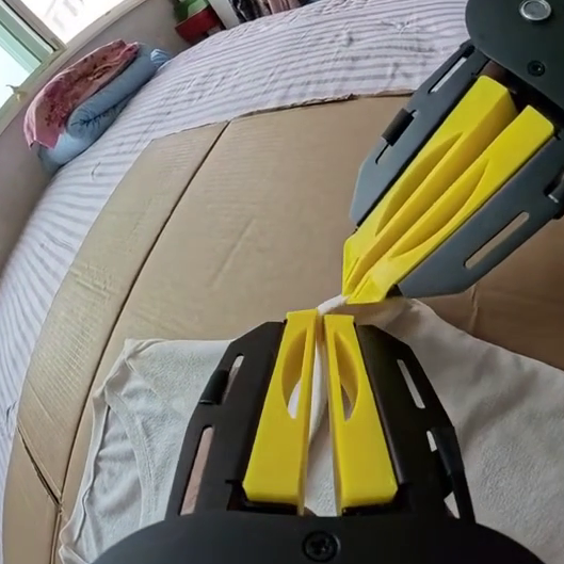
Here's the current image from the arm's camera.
camera to the spot at [540, 510] distance pls
I need it in inches. Just the number. -> 5.4
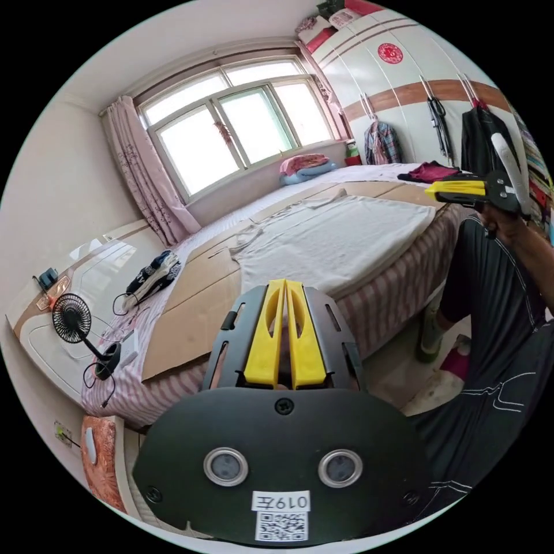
camera to the spot at [179, 225] distance pls
I need it in inches. Just the number. -> 99.0
